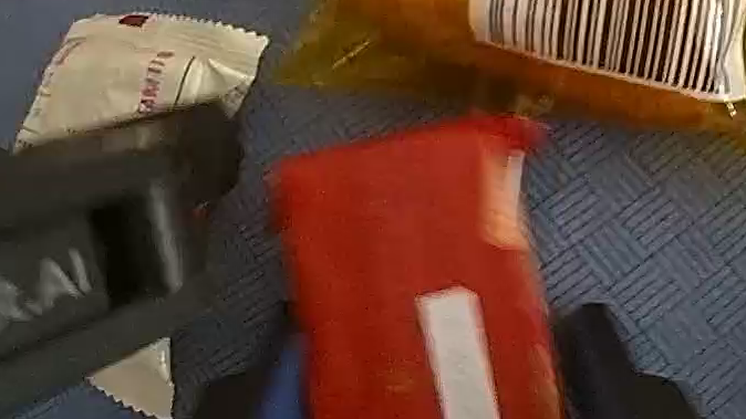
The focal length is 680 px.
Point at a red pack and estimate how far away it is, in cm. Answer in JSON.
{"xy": [432, 370], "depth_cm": 10.3}
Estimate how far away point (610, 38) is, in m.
0.104
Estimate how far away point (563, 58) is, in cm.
10.9
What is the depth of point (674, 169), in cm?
13.2
